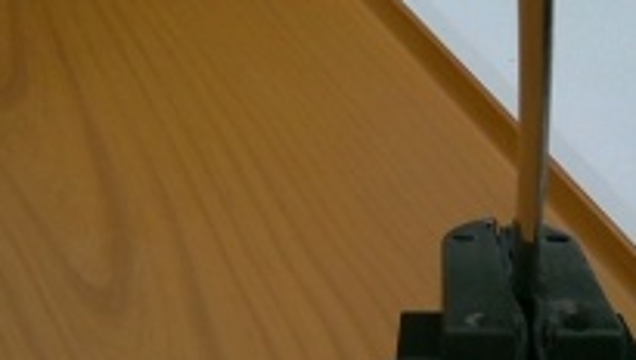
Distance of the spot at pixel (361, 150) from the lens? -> ~24.6 cm.
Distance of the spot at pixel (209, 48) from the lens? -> ~28.2 cm.
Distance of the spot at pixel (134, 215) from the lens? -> ~24.0 cm.
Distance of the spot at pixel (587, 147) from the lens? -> ~24.3 cm.
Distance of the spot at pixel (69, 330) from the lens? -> ~21.8 cm.
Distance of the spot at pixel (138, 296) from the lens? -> ~22.2 cm.
